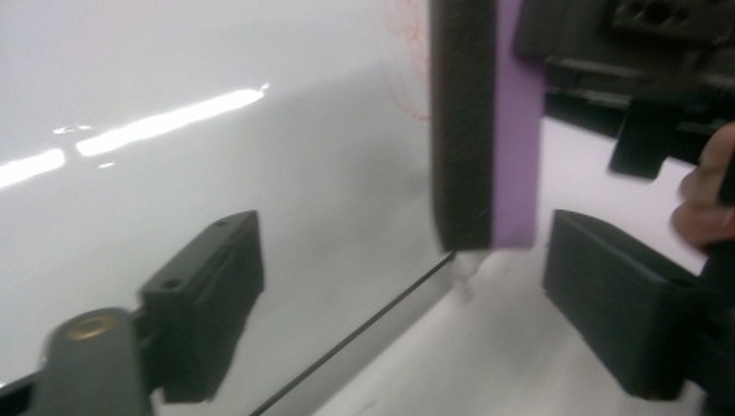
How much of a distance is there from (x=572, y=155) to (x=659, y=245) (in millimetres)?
136

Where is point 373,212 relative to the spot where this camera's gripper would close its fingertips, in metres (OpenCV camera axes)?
(-0.007, -0.005, 0.086)

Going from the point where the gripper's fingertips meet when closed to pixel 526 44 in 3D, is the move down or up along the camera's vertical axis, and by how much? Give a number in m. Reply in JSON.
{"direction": "up", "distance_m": 0.049}

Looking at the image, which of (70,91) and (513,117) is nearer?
(513,117)

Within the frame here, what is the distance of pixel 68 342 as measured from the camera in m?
0.060

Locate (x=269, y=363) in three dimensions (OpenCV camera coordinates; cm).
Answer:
(-4.1, 6.5, 15.8)

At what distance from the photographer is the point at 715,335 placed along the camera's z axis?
0.064 m

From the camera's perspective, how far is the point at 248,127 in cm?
16.5

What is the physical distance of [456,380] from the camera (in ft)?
0.648

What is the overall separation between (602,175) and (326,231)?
32.0 cm

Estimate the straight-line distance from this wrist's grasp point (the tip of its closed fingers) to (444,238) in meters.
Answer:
0.014

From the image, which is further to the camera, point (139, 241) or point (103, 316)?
point (139, 241)

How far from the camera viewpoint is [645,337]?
6.8 centimetres

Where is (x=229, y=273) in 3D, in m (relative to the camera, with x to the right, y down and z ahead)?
(-0.030, 0.014, 0.082)

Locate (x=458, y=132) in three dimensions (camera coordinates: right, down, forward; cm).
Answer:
(2.5, -2.1, 10.5)

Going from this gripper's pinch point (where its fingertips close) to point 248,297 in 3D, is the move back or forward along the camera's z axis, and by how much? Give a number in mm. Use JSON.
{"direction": "back", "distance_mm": 22}

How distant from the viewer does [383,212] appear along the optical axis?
0.669ft

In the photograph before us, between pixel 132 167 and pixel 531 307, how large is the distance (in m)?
0.230

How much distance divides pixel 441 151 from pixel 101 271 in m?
0.120

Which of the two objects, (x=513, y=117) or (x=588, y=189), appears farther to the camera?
(x=588, y=189)

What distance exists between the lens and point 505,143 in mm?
104

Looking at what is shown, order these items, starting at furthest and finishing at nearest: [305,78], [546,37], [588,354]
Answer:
[588,354] → [305,78] → [546,37]

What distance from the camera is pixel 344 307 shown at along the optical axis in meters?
0.183

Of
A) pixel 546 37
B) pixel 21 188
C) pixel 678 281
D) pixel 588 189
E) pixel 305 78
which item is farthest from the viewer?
pixel 588 189

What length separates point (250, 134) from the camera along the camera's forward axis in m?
0.165

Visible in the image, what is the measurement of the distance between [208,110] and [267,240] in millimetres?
60

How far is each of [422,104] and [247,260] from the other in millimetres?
173
